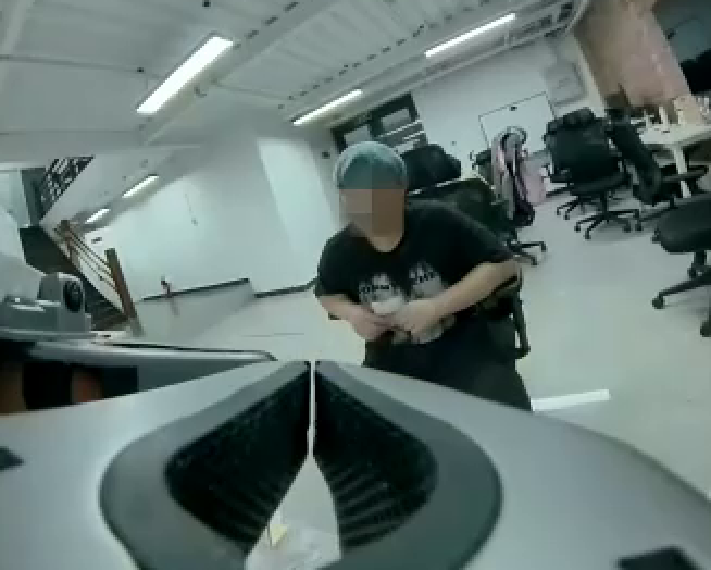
Measured from the camera, pixel (179, 85) is 7.0 feet away.
The photo places pixel (594, 310) at a depth of 6.0 feet.
The depth at pixel (66, 283) is 0.5 feet.
Pixel (599, 249) has a depth from the camera of 8.4 feet.
The 3D distance between pixel (66, 283) and pixel (342, 57) comes to 14.6 feet.
